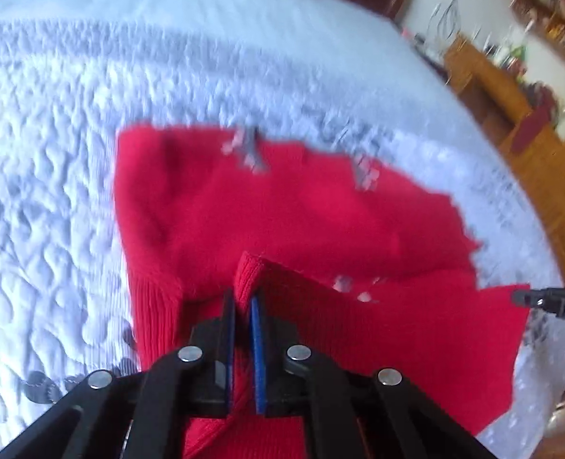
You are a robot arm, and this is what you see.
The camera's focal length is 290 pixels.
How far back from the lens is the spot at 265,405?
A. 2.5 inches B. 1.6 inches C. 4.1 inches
A.
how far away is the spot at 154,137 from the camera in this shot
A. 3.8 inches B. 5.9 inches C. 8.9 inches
C.
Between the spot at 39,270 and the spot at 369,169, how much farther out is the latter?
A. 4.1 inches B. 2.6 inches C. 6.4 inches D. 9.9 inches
D.
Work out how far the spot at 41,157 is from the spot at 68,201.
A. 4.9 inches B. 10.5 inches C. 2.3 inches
C.
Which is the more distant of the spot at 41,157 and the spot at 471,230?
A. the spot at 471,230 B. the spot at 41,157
A.
